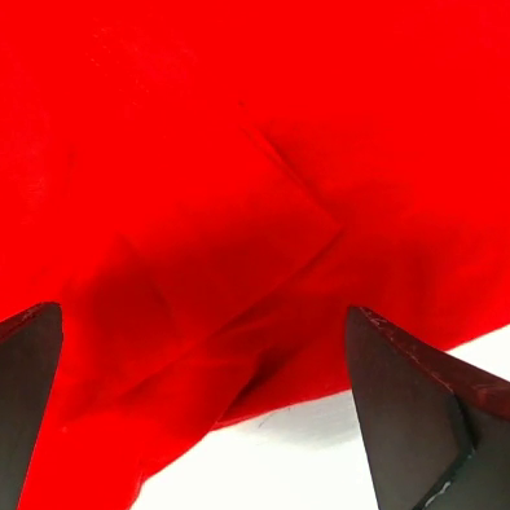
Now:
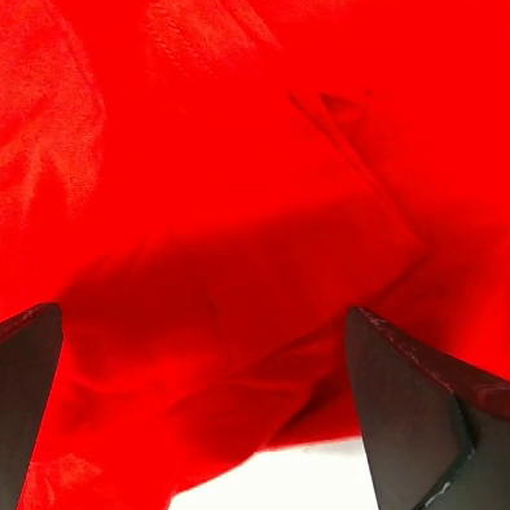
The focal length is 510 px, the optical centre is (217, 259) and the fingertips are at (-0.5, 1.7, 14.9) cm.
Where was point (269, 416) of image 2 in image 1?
[221, 392]
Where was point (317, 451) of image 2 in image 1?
[269, 427]
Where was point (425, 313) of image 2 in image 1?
[344, 282]
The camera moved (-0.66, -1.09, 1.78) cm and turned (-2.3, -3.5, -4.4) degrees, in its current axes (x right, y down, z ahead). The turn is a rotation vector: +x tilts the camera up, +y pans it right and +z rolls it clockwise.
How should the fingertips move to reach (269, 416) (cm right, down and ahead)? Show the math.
Match in image 1: (221, 392)
Lens distortion: small
Without the rotation = (221, 392) rotated by (2.3, 3.5, 4.4) degrees = (243, 372)
Parallax in y = 372 - 416 = -44 px
Pixels from centre = 372 - 259 = 113 px
Depth = (focal length * move down - pixels from centre * move ahead) / parallax = (510 * (-1.09) - 113 * 1.78) / (-44) = (-555.9 - 201.14) / (-44) = -757.04 / (-44) = 17.2 cm
Right of the camera = (x - centre x) * depth / focal length = (269 - 217) * 17.2 / 510 = 1.8 cm
Down from the camera = (y - centre y) * depth / focal length = (416 - 259) * 17.2 / 510 = 5.3 cm
From the fingertips = (right, down, depth) - fingertips = (1.8, 5.3, 17.2) - (-0.5, 1.7, 14.9) = (2.3, 3.6, 2.3) cm
If I closed now, would that point be between the fingertips? no
